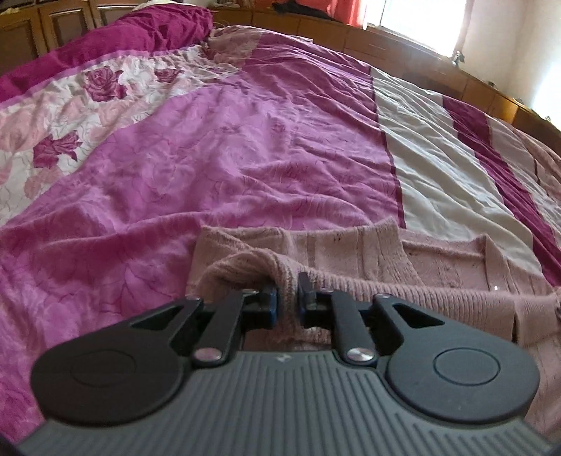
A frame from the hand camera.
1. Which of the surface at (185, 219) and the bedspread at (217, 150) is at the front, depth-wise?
surface at (185, 219)
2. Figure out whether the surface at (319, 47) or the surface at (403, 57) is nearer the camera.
surface at (319, 47)
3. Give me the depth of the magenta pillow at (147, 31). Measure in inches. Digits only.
21.9
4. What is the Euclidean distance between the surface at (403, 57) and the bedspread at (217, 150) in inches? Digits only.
80.2
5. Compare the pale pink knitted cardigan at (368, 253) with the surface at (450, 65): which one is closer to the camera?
pale pink knitted cardigan at (368, 253)
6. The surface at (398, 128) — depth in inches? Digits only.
19.5
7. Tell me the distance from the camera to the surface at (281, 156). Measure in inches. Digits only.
12.9
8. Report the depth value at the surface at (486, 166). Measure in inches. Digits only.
18.6
